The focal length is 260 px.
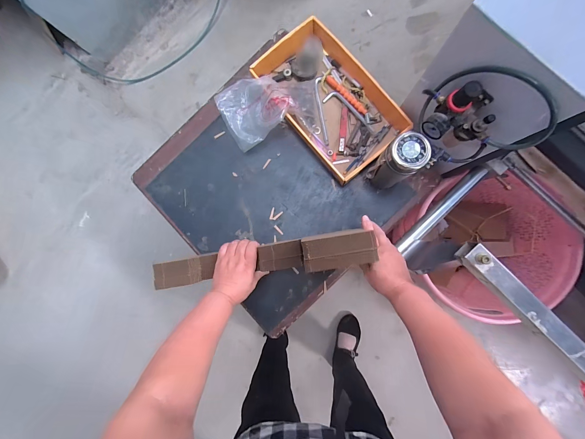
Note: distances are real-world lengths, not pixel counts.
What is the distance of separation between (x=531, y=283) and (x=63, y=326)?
1.911 m

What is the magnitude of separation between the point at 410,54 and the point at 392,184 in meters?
0.727

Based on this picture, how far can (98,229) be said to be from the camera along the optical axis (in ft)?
4.026

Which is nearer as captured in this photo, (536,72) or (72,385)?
(536,72)

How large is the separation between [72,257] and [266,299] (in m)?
1.203

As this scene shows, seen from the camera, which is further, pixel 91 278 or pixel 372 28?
pixel 91 278

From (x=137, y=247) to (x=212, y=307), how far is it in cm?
95.0

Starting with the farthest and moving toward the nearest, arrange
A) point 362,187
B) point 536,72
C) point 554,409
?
point 554,409, point 362,187, point 536,72

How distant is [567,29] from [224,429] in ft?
4.380

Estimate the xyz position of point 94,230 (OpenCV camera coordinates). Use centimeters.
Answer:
(-95.1, 5.4, 123.3)

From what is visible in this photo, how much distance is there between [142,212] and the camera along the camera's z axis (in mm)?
1186

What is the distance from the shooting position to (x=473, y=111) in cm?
43.3

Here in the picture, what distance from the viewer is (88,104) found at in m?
1.192

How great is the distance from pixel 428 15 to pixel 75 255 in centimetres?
186.9

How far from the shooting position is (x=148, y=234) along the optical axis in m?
1.167

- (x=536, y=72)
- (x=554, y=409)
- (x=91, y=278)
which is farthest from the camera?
(x=91, y=278)

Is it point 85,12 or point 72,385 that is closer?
point 85,12

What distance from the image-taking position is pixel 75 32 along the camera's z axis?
103.4cm

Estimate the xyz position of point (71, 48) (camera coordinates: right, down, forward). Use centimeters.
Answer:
(-95.2, -73.5, 110.4)

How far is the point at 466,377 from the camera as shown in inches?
11.32

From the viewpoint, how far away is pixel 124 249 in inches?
46.63

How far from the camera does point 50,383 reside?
1300 mm

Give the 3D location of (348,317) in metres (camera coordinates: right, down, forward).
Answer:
(0.227, 0.396, 1.037)
